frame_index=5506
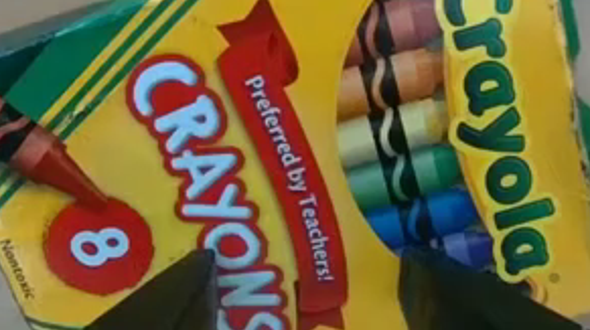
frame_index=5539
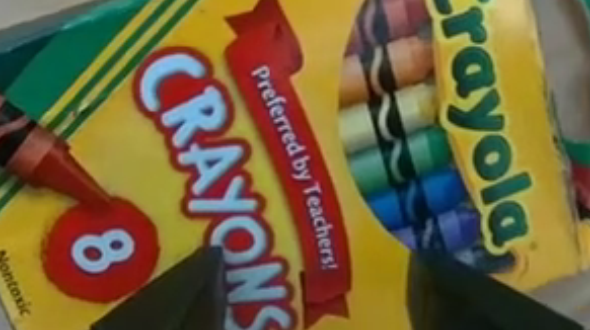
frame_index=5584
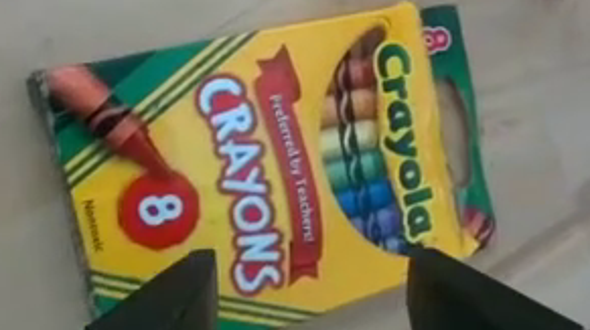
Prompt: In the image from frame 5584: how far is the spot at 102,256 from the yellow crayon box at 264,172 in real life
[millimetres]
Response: About 41 millimetres.

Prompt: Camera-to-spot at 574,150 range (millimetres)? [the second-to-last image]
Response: The depth is 123 millimetres.

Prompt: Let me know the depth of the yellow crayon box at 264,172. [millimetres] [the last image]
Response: It's about 154 millimetres away.

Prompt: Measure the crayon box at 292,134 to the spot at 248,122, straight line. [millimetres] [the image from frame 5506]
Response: I get 6 millimetres.

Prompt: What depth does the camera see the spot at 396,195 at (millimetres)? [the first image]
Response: The spot at 396,195 sits about 95 millimetres away.

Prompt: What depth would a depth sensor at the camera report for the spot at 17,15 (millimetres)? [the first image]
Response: Somewhere near 97 millimetres.

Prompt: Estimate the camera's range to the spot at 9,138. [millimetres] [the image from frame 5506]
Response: Roughly 91 millimetres from the viewpoint.

